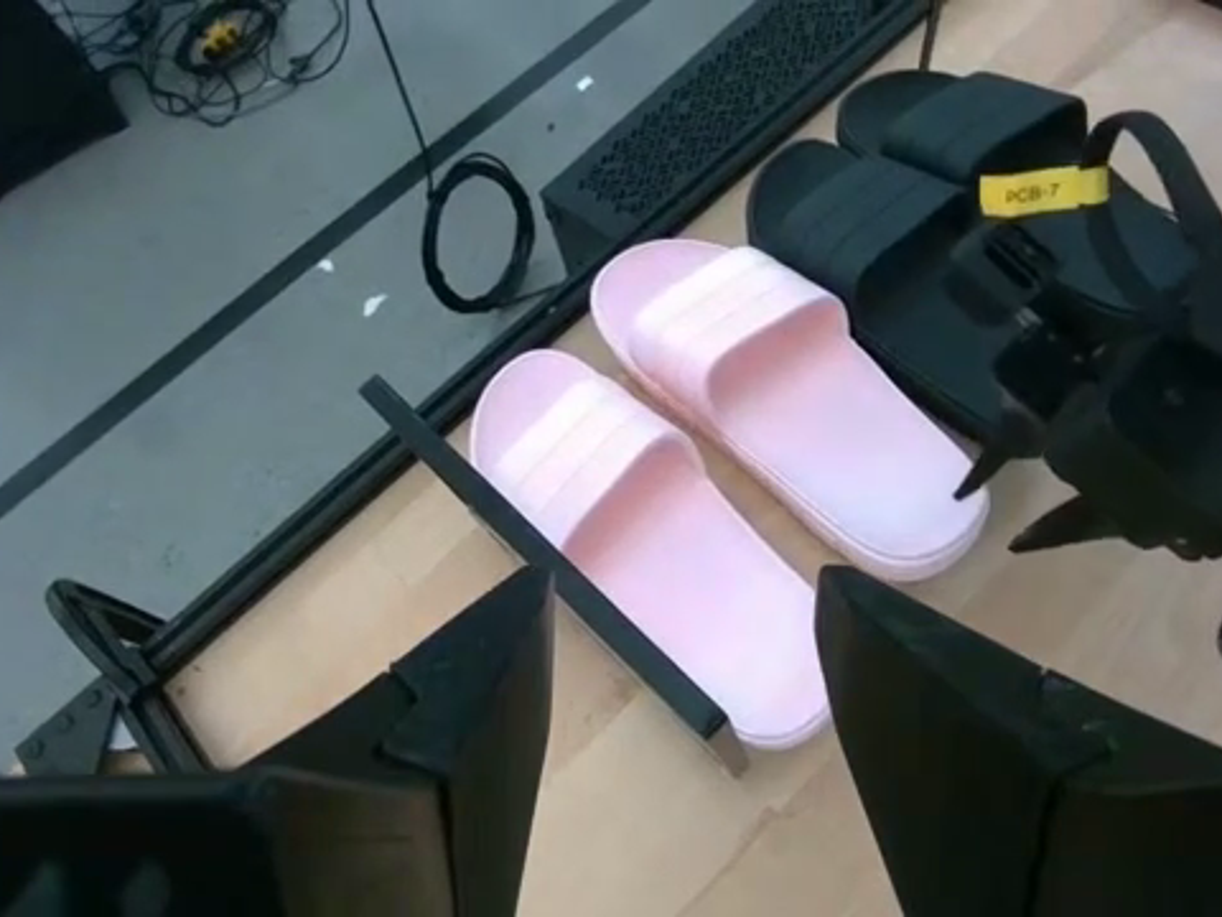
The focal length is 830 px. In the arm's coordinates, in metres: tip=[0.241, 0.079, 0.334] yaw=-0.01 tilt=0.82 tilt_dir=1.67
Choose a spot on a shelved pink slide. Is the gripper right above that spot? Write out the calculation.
Shelved pink slide: at (724, 329)
Spot straight below the gripper: (721, 808)
Offset right in the picture ≈ 0.015 m
Offset up in the picture ≈ 0.225 m
Picture right, in the arm's axes = (cos(yaw), sin(yaw)) = (cos(-0.01), sin(-0.01)) = (1.000, -0.010)
Picture up, in the arm's axes = (-sin(yaw), cos(yaw)) = (0.010, 1.000)
Move = offset right · picture right + offset up · picture up = 0.015 · (1.000, -0.010) + 0.225 · (0.010, 1.000) = (0.017, 0.225) m
Target = tip + move = (0.241, 0.079) + (0.017, 0.225) = (0.258, 0.304) m
Length of the move = √(0.017² + 0.225²) = 0.226 m
Lined up (within 0.02 m)? 0.226 ≥ 0.02, so no
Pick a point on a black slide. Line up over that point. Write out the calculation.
Black slide: at (859, 220)
Spot straight below the gripper: (721, 808)
Offset right in the picture ≈ 0.092 m
Offset up in the picture ≈ 0.289 m
Picture right, in the arm's axes = (cos(yaw), sin(yaw)) = (cos(-0.01), sin(-0.01)) = (1.000, -0.010)
Picture up, in the arm's axes = (-sin(yaw), cos(yaw)) = (0.010, 1.000)
Move = offset right · picture right + offset up · picture up = 0.092 · (1.000, -0.010) + 0.289 · (0.010, 1.000) = (0.095, 0.288) m
Target = tip + move = (0.241, 0.079) + (0.095, 0.288) = (0.336, 0.367) m
Length of the move = √(0.095² + 0.288²) = 0.303 m
Lined up before moving (within 0.02 m)? 0.303 ≥ 0.02, so no
